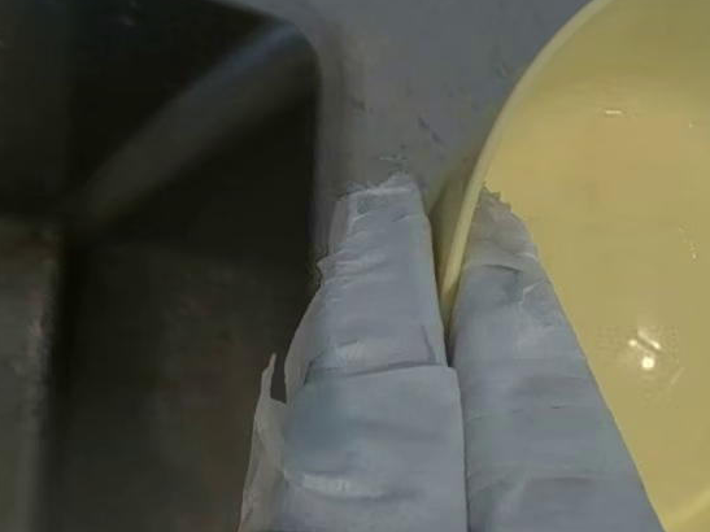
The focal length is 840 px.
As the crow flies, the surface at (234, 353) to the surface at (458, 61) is 0.116m.
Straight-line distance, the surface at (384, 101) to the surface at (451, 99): 0.025m.
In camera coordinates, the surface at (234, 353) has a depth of 0.259m.
